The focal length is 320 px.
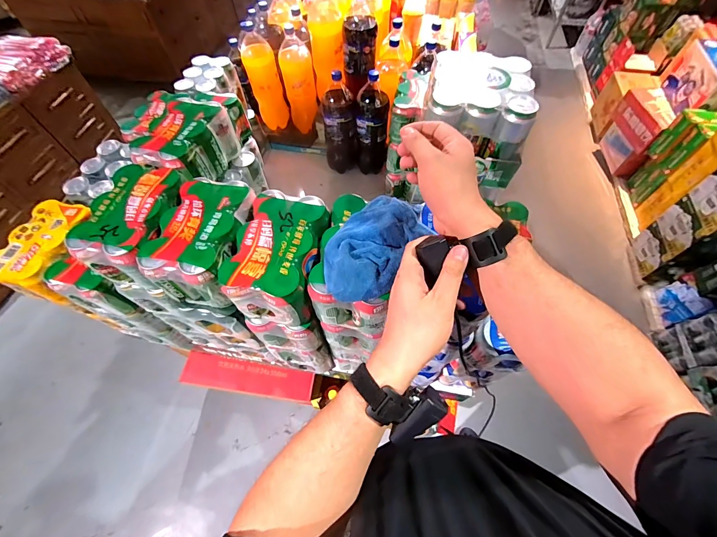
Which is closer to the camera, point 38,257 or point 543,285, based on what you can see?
point 543,285

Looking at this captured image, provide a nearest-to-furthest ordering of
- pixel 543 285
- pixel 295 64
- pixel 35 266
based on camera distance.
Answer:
pixel 543 285, pixel 35 266, pixel 295 64

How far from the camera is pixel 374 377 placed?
322mm

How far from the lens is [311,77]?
1.127 metres

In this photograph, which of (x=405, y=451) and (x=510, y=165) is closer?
(x=405, y=451)

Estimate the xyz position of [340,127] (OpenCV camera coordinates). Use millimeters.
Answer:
(-58, -471, 1058)

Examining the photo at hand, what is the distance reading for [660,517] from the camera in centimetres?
23.5

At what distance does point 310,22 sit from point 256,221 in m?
0.842

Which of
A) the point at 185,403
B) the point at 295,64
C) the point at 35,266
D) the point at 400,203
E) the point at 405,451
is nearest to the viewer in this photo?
the point at 405,451

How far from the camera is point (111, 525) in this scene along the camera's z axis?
4.498ft

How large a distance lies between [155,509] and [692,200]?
10.271 feet

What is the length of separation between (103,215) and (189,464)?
141.5 centimetres

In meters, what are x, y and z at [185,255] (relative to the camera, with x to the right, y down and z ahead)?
(-0.262, -0.020, 0.480)

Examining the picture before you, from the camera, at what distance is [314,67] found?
1.109m

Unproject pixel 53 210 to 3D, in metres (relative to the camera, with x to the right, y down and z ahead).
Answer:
(-0.671, -0.129, 0.700)

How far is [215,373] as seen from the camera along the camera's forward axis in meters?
0.999

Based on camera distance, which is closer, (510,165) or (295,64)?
(510,165)

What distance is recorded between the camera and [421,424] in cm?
34.5

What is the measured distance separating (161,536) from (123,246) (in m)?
1.608

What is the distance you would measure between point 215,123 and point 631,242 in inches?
107.14

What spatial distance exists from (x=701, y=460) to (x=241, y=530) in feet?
1.249

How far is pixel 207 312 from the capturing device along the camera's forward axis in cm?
56.2

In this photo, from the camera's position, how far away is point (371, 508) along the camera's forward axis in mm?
309
